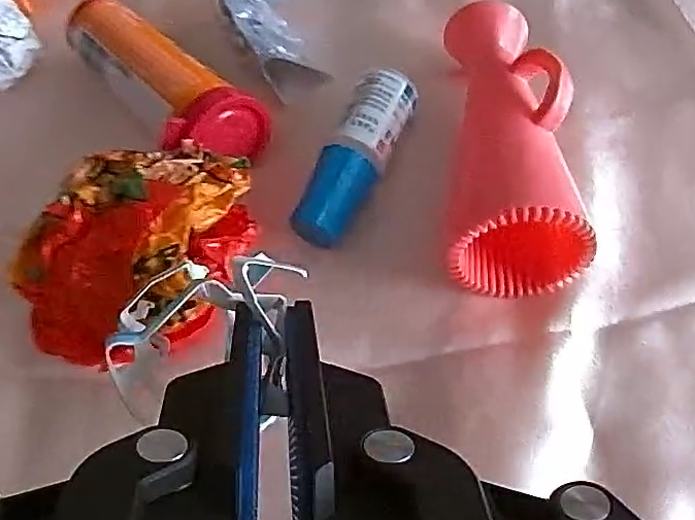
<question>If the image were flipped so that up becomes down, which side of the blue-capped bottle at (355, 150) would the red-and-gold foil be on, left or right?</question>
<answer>Left.</answer>
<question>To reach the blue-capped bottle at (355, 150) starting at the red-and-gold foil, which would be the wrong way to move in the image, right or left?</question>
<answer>Left.</answer>
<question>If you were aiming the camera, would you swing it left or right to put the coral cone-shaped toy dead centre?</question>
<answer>Right.</answer>
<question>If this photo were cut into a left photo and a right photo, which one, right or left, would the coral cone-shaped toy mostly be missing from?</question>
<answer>Left.</answer>
